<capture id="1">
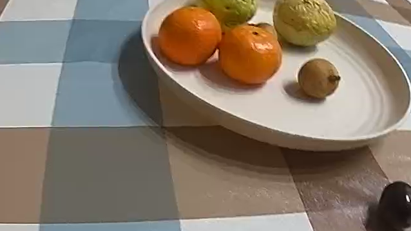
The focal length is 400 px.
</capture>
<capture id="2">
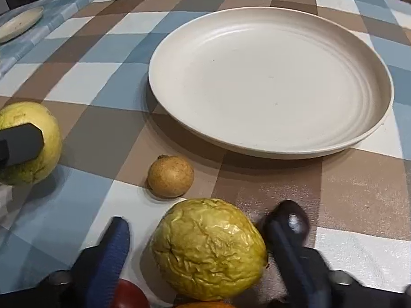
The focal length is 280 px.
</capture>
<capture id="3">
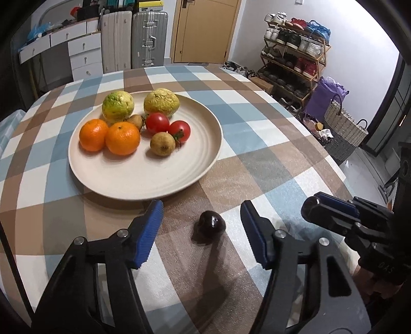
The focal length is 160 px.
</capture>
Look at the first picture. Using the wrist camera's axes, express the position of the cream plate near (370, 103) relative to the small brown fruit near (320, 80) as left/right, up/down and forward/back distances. 51 millimetres to the right / 13 millimetres down / 30 millimetres forward.
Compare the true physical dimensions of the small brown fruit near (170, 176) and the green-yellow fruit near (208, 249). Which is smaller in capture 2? The small brown fruit.
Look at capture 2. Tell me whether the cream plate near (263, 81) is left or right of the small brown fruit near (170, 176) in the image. Right.
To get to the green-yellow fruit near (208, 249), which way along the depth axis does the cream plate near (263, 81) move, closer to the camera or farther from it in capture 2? Closer.
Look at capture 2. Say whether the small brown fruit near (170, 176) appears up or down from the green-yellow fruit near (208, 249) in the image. Up.
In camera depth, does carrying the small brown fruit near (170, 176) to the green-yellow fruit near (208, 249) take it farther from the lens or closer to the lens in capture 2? Closer.
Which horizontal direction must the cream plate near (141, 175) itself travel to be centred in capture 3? Right.
